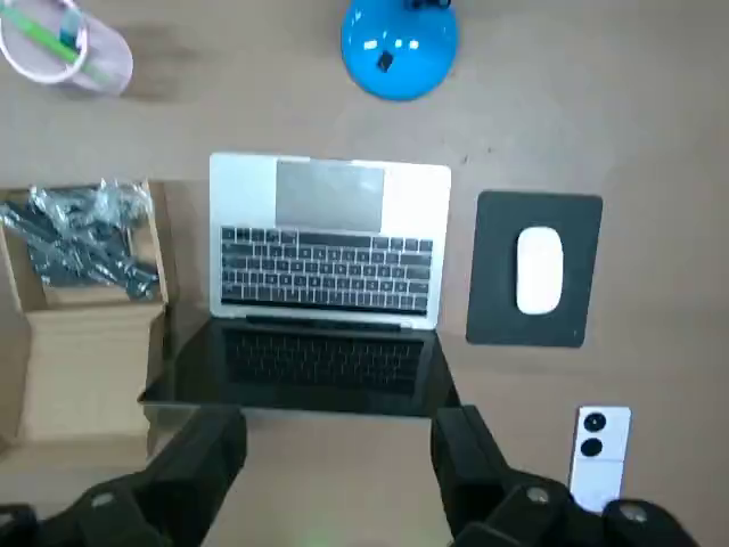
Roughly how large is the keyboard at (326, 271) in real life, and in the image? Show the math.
Actual size ~ 27.4 cm
Opposite edges: (222, 265), (430, 277)
Size in pixels = sqrt((430 - 222)**2 + (277 - 265)**2) = 208 px
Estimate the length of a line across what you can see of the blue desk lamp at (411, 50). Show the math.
Actual size ~ 13.7 cm
Opposite edges: (342, 50), (457, 50)
Size in pixels = 457 - 342 = 115 px
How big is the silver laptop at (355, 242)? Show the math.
Actual size ~ 30.6 cm
Opposite edges: (209, 234), (445, 248)
Size in pixels = sqrt((445 - 209)**2 + (248 - 234)**2) = 236 px
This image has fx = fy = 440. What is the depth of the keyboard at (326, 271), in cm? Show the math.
Distance from the camera = focal length * actual size / size in pixels = 440 * 27.4 / 208 = 58.0 cm
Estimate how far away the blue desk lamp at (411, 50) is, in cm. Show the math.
Distance from the camera = focal length * actual size / size in pixels = 440 * 13.7 / 115 = 52.4 cm
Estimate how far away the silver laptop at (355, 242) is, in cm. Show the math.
Distance from the camera = focal length * actual size / size in pixels = 440 * 30.6 / 236 = 57.1 cm
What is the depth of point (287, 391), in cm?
43.0
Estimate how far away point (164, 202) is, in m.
0.560
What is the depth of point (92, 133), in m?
0.550
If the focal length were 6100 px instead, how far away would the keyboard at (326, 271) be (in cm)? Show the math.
Distance from the camera = focal length * actual size / size in pixels = 6100 * 27.4 / 208 = 803.6 cm
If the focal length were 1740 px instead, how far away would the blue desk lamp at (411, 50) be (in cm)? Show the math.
Distance from the camera = focal length * actual size / size in pixels = 1740 * 13.7 / 115 = 207.3 cm
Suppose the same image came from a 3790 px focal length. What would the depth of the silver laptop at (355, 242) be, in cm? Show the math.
Distance from the camera = focal length * actual size / size in pixels = 3790 * 30.6 / 236 = 491.4 cm
